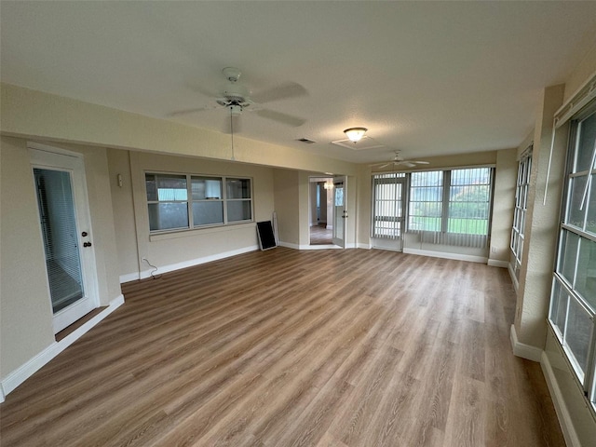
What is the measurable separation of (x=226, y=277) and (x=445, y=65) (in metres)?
4.33

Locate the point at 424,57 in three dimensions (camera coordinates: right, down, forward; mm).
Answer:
(829, -1092, 1607)

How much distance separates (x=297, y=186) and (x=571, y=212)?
5273 millimetres

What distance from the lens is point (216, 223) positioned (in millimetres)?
5977

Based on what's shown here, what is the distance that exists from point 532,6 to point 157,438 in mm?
3194

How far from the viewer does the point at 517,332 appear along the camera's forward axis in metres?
2.43

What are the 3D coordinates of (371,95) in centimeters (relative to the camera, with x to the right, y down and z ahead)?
(66, -115, 221)

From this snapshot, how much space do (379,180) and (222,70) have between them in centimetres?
564

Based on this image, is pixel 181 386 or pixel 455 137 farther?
pixel 455 137

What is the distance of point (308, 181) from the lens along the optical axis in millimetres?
6801

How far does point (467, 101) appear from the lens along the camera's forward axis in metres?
2.34

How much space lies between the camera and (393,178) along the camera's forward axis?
6.43m

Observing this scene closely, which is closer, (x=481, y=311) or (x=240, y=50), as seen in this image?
(x=240, y=50)

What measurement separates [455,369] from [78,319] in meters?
4.07

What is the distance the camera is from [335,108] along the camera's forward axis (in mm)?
2514

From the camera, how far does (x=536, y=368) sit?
2174 mm

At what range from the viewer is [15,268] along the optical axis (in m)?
2.05

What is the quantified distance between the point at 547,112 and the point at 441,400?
2.51 metres

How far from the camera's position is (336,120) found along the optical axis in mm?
2904

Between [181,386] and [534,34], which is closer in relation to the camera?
[534,34]

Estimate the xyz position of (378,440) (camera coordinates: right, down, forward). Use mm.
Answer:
(513, 1384, 1558)

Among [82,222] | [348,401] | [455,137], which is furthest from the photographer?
[455,137]

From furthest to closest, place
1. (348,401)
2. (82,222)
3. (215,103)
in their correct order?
(82,222) → (215,103) → (348,401)
